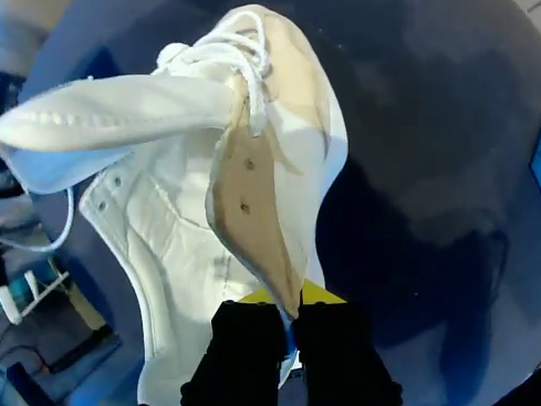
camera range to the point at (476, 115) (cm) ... 17.6
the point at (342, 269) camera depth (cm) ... 22.7
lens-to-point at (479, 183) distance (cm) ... 18.6
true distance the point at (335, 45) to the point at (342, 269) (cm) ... 23.6
